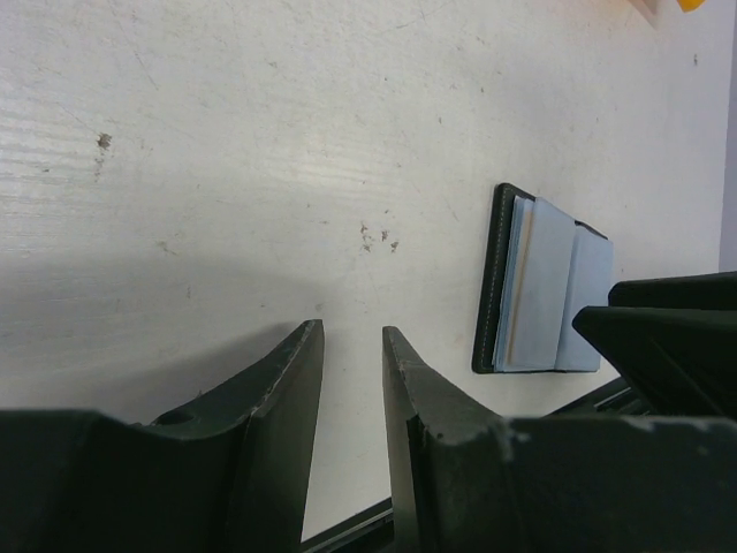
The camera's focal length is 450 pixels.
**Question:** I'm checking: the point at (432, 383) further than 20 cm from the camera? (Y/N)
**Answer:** N

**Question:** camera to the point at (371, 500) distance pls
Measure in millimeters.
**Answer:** approximately 197 mm

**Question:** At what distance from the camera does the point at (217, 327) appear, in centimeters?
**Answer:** approximately 14.5 cm

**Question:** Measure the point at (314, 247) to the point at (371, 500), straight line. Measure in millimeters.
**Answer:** approximately 114 mm

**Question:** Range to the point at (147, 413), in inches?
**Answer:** approximately 5.2 in

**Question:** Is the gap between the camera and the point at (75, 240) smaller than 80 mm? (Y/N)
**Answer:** N

